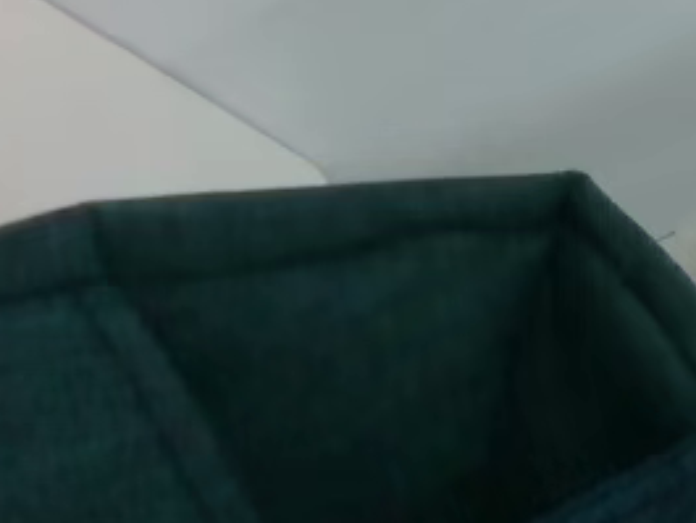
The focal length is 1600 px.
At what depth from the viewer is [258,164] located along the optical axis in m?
0.853

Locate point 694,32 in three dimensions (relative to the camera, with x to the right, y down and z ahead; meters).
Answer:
(0.214, -0.142, 0.976)

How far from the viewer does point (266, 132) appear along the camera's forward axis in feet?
2.897

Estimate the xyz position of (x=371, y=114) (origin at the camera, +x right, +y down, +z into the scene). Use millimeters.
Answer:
(13, -84, 913)

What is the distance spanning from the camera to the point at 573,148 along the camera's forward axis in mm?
1104

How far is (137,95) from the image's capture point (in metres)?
0.723

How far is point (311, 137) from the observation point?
2.989 feet

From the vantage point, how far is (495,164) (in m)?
1.073

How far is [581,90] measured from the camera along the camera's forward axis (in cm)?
99.9

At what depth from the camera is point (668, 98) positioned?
1073mm

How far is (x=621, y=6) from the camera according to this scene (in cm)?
89.1
